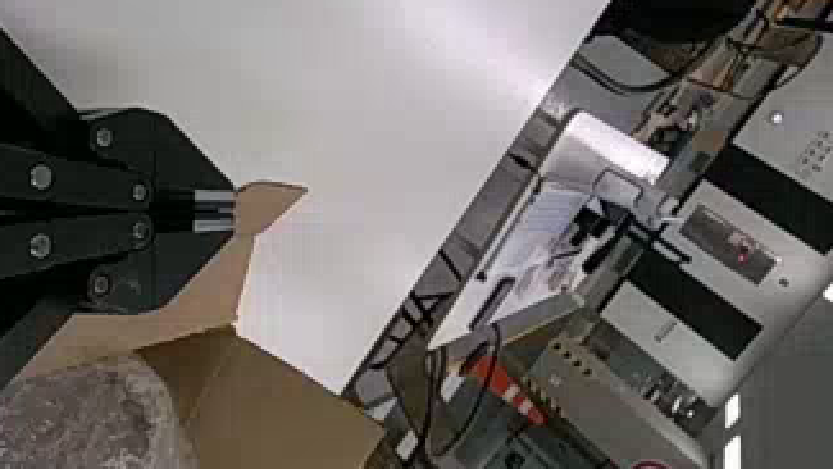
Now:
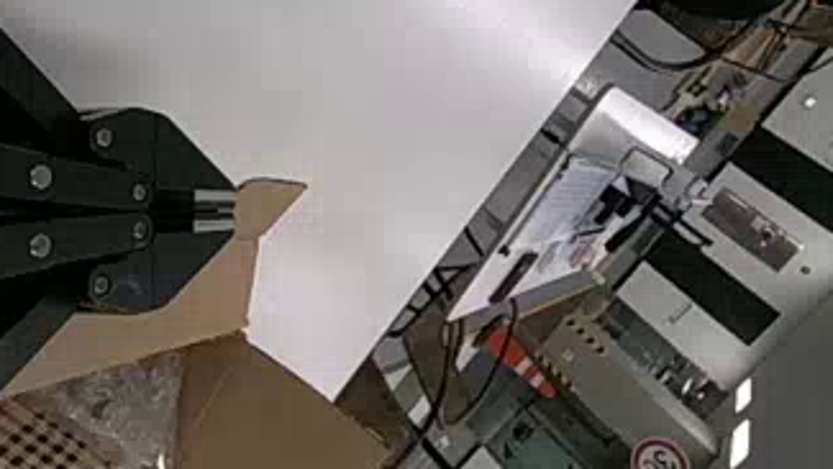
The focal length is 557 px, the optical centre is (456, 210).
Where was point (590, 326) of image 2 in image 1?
[576, 349]
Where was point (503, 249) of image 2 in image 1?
[480, 275]
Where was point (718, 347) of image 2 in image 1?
[705, 363]
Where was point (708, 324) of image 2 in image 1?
[693, 340]
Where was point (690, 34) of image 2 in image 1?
[653, 58]
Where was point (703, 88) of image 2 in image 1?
[673, 108]
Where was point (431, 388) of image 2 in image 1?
[417, 420]
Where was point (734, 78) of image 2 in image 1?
[701, 97]
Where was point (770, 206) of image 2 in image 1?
[745, 220]
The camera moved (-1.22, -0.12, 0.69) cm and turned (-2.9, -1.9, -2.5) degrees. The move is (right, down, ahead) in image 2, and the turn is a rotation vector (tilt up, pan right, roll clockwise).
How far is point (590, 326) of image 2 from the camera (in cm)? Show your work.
In image 1: (576, 349)
Lens distortion: small
Without the rotation = (576, 349) rotated by (2.9, 1.9, 2.5) degrees = (588, 326)
Shift in x = 588 − 590 = -2 px, too small to triangulate
Depth by eye ≈ 815.1 cm
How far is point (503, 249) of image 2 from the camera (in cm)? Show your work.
In image 1: (480, 275)
Lens distortion: small
Without the rotation = (480, 275) rotated by (2.9, 1.9, 2.5) degrees = (496, 248)
Shift in x = 496 − 503 = -7 px, too small to triangulate
Depth by eye ≈ 114.7 cm
